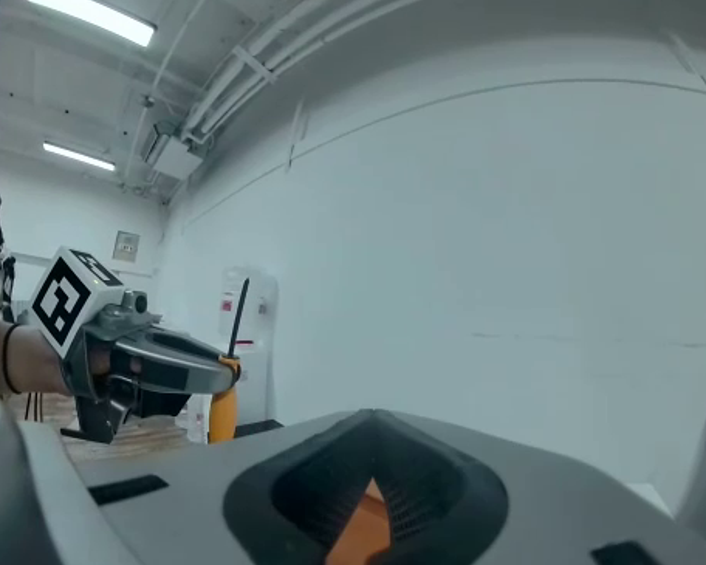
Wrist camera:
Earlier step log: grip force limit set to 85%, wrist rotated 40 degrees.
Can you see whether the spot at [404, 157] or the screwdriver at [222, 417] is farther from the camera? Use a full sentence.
Of the spot at [404, 157] and the screwdriver at [222, 417], the more remote from the camera is the spot at [404, 157].

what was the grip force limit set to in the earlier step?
85%

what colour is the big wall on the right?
White, slightly bluish-grey

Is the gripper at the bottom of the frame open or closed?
Closed on an orange object

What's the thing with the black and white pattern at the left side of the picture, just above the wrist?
It's a white cube with black square fiducial markers on its faces.

